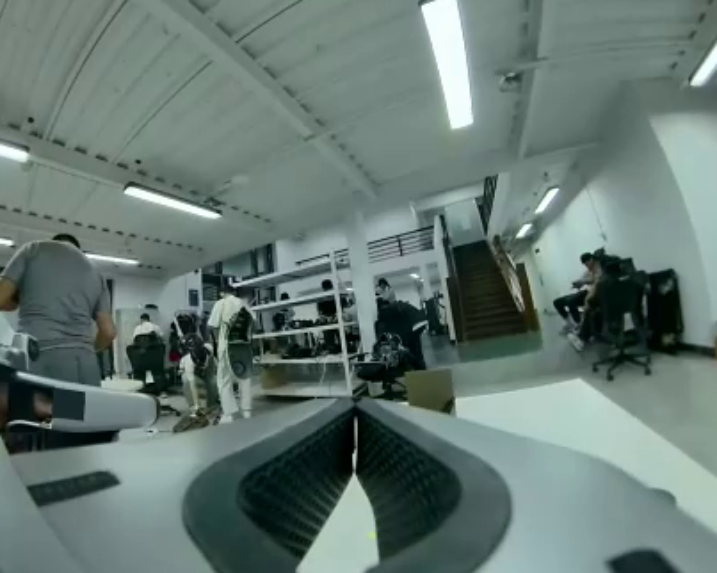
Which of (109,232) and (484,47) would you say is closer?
(484,47)

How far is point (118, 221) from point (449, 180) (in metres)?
4.78

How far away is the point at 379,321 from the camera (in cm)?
333.8

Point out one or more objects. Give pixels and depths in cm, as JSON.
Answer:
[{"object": "holder", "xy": [426, 390], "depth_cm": 43.9}]

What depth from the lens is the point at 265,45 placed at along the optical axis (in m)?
1.37

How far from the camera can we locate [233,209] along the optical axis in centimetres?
365.9

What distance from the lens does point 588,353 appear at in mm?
2721

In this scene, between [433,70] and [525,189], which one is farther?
[525,189]

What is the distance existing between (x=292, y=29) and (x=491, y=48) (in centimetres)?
150.8

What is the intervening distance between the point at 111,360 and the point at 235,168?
16.762 ft

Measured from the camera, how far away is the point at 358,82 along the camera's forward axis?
6.059 ft

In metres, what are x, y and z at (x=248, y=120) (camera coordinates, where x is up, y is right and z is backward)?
(1.474, -0.985, -2.040)

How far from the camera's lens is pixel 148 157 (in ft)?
7.05

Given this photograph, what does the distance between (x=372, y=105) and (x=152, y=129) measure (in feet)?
6.64

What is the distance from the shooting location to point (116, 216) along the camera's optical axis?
117.20 inches

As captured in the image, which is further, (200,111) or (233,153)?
(233,153)

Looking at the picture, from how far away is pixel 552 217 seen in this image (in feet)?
14.85

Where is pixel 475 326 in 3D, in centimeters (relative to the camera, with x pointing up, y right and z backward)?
(-73.7, 211.7, -462.9)
